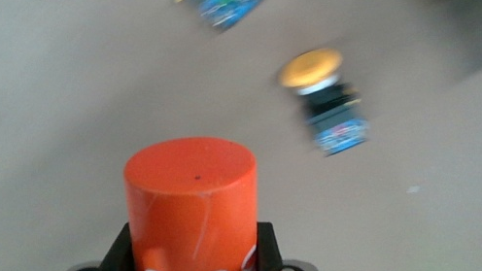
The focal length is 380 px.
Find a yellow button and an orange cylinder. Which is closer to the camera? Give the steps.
Yellow button: at (313, 66), depth ≈ 26.8 cm
Orange cylinder: at (190, 186), depth ≈ 11.8 cm
Compare the depths: 11.8 < 26.8
Closer: orange cylinder
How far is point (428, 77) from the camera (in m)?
0.302
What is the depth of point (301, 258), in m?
0.382
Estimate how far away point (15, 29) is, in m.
0.277
